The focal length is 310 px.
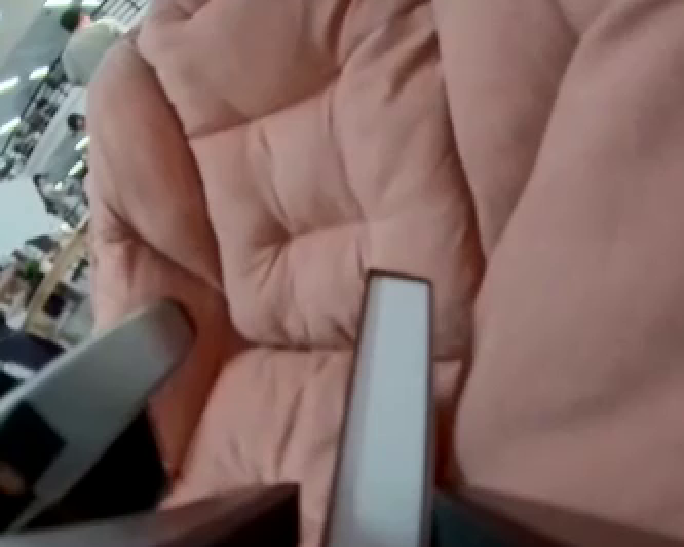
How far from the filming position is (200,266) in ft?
1.359

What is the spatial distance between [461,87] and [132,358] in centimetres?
21.4

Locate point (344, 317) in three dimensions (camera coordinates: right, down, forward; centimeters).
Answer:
(0.2, 4.7, 33.1)

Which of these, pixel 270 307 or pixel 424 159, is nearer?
pixel 424 159

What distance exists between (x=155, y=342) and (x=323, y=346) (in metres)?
0.287

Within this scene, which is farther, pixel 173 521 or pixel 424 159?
pixel 424 159

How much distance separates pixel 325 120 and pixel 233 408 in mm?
339

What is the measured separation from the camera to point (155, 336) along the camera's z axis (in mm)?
94

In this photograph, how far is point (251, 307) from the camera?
0.393m

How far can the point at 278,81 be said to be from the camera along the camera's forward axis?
0.293 metres

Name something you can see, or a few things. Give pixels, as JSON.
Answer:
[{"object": "book", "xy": [378, 455]}]

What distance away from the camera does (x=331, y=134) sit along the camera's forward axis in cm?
28.7

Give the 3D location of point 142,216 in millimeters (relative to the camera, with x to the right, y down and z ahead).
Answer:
(-263, -82, 379)

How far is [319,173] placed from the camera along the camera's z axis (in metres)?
0.307

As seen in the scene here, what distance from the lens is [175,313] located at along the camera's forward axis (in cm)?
10.2

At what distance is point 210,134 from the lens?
36.7 cm

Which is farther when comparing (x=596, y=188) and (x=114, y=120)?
(x=114, y=120)

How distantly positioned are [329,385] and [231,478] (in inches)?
6.67
